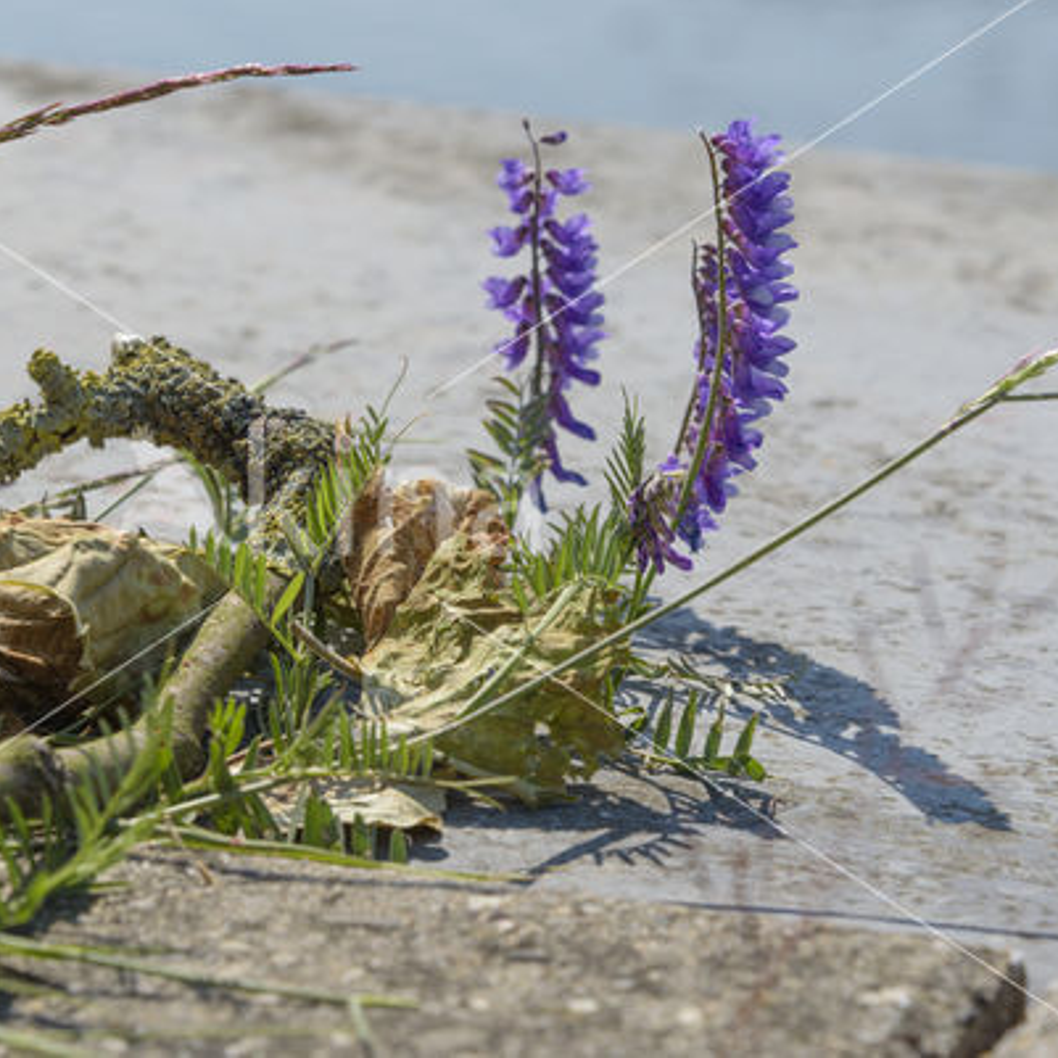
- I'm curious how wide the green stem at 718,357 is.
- ~0.2 cm.
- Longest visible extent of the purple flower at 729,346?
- ~8.1 cm.
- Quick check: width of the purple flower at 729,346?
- ~1.6 cm.
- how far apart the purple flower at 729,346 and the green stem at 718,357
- ~3.1 cm.
